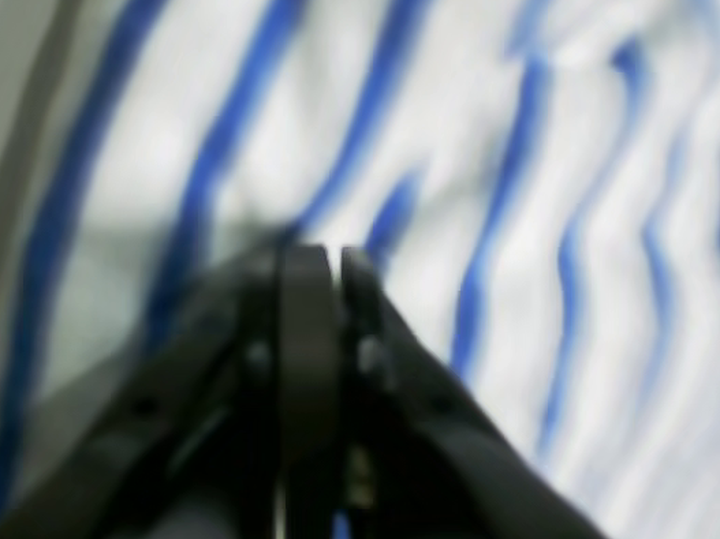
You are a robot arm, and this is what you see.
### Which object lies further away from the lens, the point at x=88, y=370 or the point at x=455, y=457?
the point at x=88, y=370

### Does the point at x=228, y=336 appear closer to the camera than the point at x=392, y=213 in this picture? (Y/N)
Y

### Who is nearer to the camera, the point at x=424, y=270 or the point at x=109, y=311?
the point at x=109, y=311

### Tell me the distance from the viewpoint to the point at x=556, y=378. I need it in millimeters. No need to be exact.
161 mm

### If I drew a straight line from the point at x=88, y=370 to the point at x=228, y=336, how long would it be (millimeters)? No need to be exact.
42 mm

